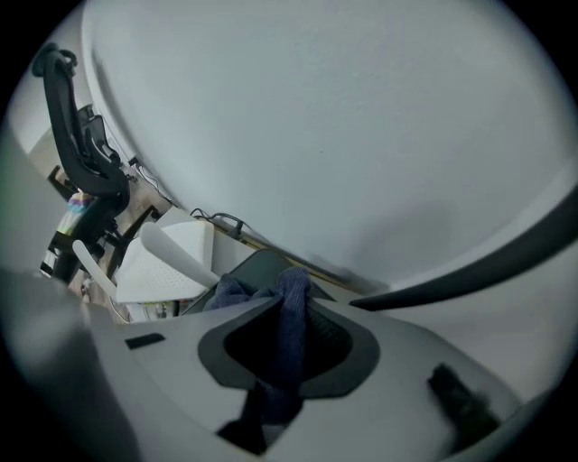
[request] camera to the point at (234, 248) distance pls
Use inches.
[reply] 8.0in
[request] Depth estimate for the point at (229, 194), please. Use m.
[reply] 0.216m
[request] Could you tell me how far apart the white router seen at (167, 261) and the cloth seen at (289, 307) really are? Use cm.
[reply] 9.3cm
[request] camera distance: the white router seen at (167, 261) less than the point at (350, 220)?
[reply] yes
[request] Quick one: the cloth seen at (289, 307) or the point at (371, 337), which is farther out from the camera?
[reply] the cloth seen at (289, 307)
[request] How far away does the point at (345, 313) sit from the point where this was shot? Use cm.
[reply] 7.5cm
